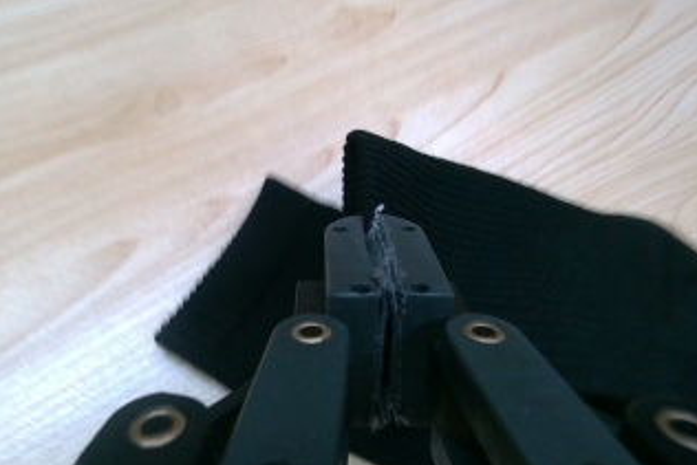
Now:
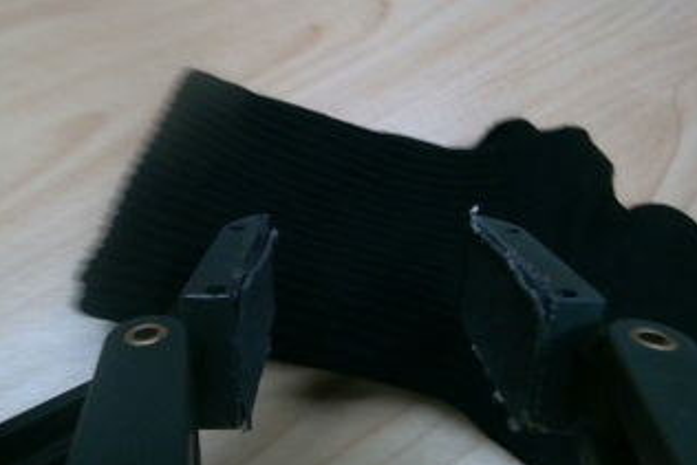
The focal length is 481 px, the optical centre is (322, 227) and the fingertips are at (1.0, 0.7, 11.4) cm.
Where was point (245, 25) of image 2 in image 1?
[265, 149]
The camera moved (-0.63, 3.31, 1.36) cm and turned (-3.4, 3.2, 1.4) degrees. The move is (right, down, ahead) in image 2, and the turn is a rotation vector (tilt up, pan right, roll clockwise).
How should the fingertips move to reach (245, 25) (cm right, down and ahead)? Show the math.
In image 1: (265, 149)
Lens distortion: small
With the camera's turn undone = (265, 149) rotated by (3.4, -3.2, -1.4) degrees = (234, 120)
Shift in y = 120 - 25 = 95 px
Pixels from centre = 120 - 227 = -107 px
Depth = (focal length · move down - pixels from centre · move ahead) / shift = (481 · 3.31 - (-107) · 1.36) / 95 = (1592.11 - (-145.52)) / 95 = 1737.63 / 95 = 18.3 cm
Right of the camera = (x - centre x) · depth / focal length = (245 - 322) · 18.3 / 481 = -2.9 cm
Down from the camera = (y - centre y) · depth / focal length = (25 - 227) · 18.3 / 481 = -7.7 cm
From the fingertips = (right, down, depth) - fingertips = (-2.9, -7.7, 18.3) - (1.0, 0.7, 11.4) = (-3.9, -8.4, 6.9) cm
Is that point where the fingertips would close? no
